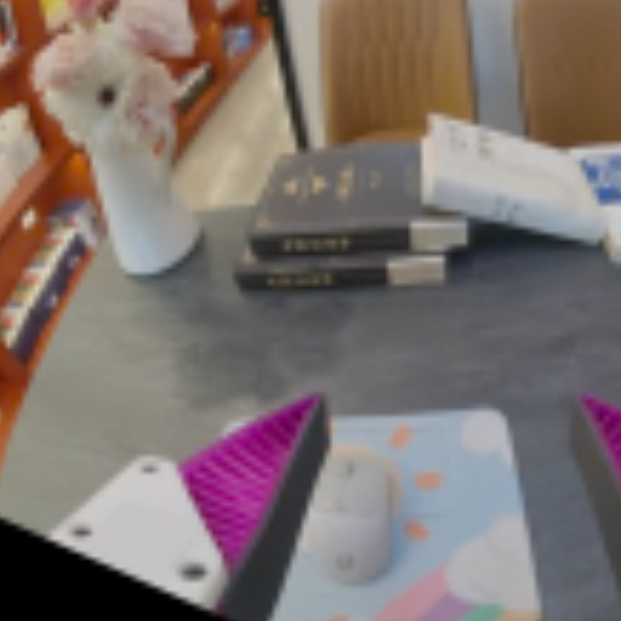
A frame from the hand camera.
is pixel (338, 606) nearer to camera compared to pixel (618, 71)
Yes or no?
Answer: Yes.
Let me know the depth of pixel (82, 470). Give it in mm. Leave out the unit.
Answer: 458
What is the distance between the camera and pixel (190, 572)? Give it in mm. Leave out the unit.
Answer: 80
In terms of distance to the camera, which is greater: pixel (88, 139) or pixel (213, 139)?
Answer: pixel (213, 139)
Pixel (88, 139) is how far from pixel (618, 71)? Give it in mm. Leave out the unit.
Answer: 1087
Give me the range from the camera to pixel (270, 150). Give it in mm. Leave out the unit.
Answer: 2551
